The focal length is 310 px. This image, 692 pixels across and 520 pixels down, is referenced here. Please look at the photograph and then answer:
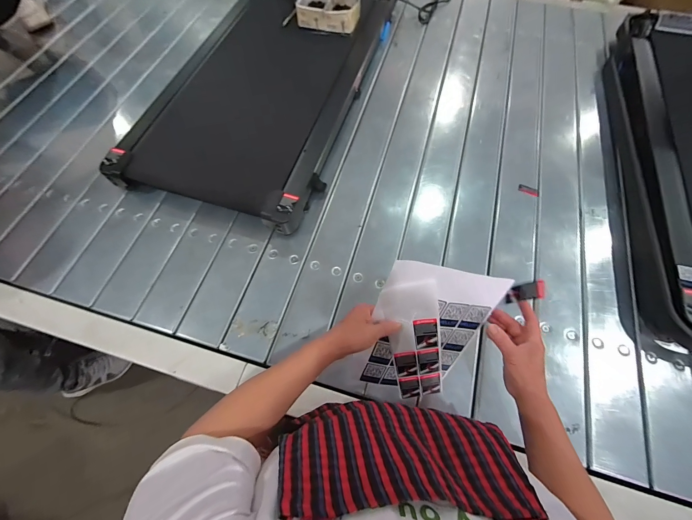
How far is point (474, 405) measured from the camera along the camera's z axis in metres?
0.584

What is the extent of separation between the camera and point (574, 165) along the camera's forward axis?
2.842ft

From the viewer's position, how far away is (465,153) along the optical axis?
2.831 ft

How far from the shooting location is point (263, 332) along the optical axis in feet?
2.094

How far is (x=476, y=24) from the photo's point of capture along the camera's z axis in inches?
45.25

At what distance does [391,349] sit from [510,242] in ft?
1.408

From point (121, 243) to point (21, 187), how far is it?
41.1 centimetres

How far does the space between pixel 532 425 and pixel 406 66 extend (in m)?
1.070

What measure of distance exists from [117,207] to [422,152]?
80.1 centimetres

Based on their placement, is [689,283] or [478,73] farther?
[478,73]

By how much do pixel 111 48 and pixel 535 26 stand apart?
155.4 centimetres

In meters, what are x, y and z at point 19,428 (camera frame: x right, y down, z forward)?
(-1.255, 0.648, 1.195)

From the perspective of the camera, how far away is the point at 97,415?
1.317 meters

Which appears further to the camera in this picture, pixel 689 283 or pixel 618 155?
pixel 618 155

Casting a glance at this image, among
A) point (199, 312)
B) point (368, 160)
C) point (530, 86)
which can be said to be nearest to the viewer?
point (199, 312)

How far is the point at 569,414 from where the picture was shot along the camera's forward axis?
0.577m

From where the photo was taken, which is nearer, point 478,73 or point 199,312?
point 199,312

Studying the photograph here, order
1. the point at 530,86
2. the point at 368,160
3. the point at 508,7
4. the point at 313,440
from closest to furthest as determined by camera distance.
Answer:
the point at 313,440
the point at 368,160
the point at 530,86
the point at 508,7

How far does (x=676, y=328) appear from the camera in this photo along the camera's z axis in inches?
23.50

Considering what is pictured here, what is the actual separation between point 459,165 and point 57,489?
1.853 meters

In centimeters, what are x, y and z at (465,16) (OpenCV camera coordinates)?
(45.1, -91.6, 116.9)

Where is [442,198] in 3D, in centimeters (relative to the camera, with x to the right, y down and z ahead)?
(24.1, -15.4, 77.9)

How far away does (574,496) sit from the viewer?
36.8cm
